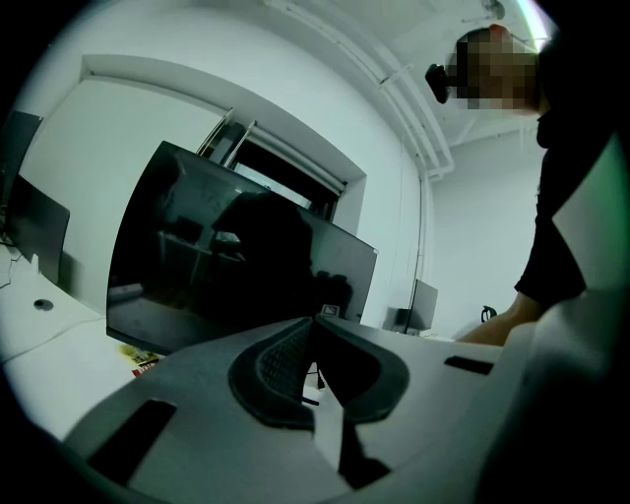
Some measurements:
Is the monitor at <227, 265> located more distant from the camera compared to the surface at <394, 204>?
no
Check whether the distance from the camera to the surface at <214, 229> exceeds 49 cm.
no
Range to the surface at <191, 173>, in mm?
198 mm
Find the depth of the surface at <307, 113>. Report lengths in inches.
24.8 in
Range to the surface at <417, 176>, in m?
1.581 m
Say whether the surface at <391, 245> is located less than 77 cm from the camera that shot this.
no
